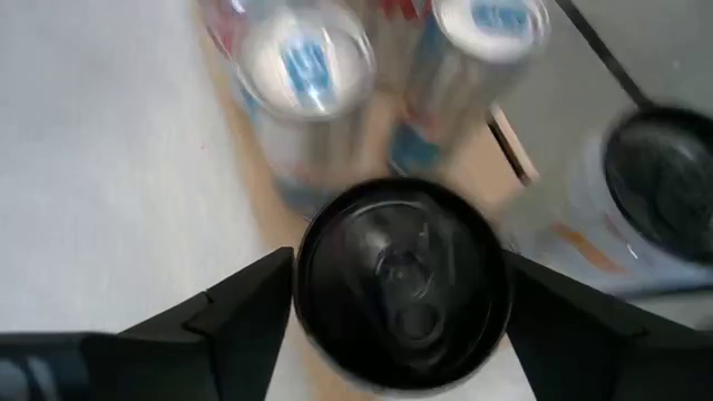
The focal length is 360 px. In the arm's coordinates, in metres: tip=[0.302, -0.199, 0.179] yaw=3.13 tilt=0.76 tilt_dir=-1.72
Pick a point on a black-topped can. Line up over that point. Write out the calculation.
Black-topped can: pixel (402, 282)
Going straight down, the gripper lands at: (397, 263)
Error right in the image ≈ -0.003 m
Error up in the image ≈ -0.009 m
Image right, in the arm's axes = (cos(yaw), sin(yaw)) = (cos(3.13), sin(3.13)) = (-1.000, 0.012)
Image up, in the arm's axes = (-sin(yaw), cos(yaw)) = (-0.012, -1.000)
Move = error right × image right + error up × image up = -0.003 × (-1.000, 0.012) + (-0.009) × (-0.012, -1.000) = (0.003, 0.009) m
Goal = tip + move = (0.302, -0.199) + (0.003, 0.009) = (0.305, -0.190) m
Distance to move = √(0.003² + 0.009²) = 0.009 m
Lined up to begin with (within 0.02 m)? 0.009 < 0.02, so yes
